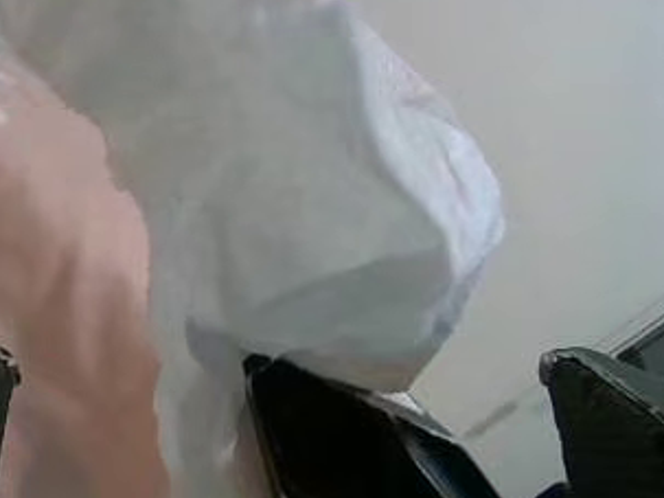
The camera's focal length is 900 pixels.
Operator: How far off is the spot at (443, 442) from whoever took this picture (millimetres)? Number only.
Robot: 128
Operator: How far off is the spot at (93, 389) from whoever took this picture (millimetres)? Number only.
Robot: 403
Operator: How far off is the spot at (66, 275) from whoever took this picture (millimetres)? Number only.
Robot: 413
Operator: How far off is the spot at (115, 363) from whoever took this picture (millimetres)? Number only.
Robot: 407
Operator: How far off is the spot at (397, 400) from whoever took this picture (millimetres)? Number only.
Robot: 132
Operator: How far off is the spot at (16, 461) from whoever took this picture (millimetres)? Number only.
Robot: 394
